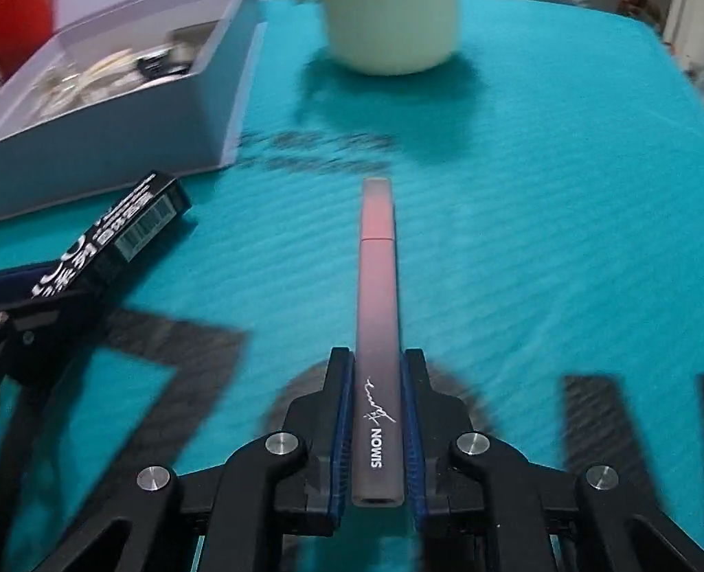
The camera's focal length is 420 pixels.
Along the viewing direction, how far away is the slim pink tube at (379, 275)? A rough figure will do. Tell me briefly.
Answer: In this image, the depth of the slim pink tube at (379, 275) is roughly 15 cm.
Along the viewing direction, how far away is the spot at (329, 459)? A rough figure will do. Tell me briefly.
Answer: In this image, the depth of the spot at (329, 459) is roughly 8 cm.
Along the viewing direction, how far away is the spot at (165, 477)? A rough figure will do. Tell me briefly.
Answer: In this image, the depth of the spot at (165, 477) is roughly 7 cm.
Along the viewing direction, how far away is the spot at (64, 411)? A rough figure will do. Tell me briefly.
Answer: In this image, the depth of the spot at (64, 411) is roughly 14 cm.
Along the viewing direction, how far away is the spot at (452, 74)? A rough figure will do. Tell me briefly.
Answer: In this image, the depth of the spot at (452, 74) is roughly 25 cm.
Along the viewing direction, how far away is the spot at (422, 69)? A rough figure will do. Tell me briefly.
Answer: In this image, the depth of the spot at (422, 69) is roughly 24 cm.
